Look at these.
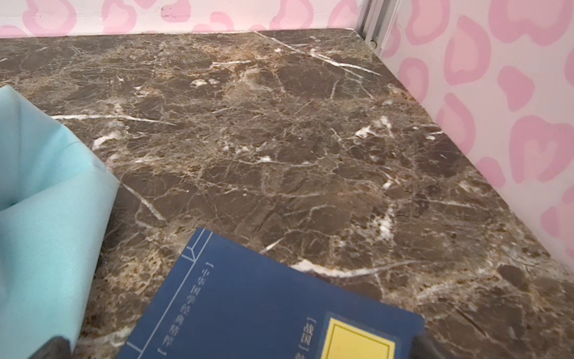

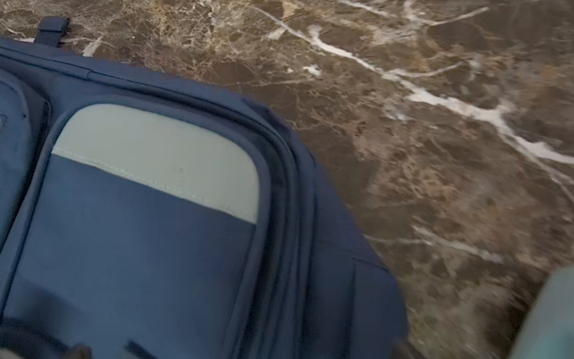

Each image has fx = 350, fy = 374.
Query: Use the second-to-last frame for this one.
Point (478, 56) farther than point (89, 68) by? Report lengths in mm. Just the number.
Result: 54
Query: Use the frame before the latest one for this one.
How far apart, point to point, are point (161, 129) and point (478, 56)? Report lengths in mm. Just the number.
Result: 317
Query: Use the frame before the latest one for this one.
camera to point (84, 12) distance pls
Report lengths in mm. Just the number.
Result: 363
